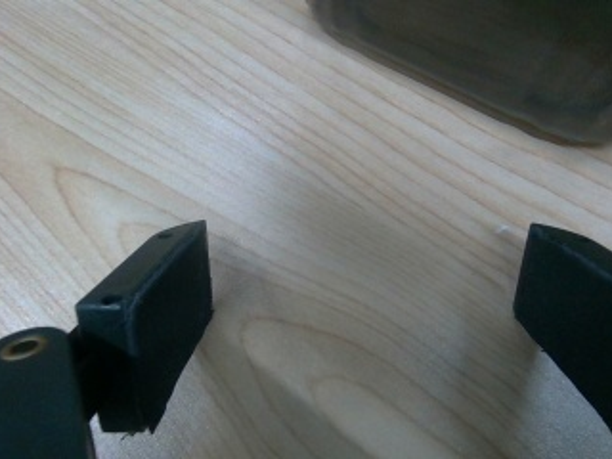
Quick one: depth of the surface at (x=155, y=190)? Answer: The surface at (x=155, y=190) sits about 12.1 cm away.
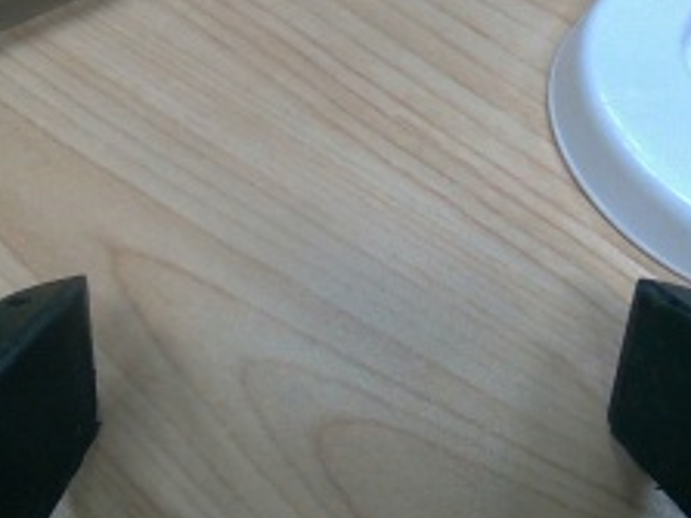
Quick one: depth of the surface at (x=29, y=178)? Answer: The surface at (x=29, y=178) sits about 11.9 cm away.
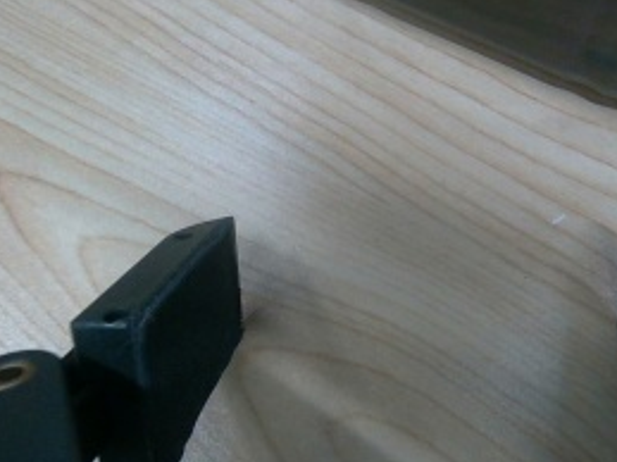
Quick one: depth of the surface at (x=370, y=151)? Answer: The surface at (x=370, y=151) sits about 12.2 cm away.
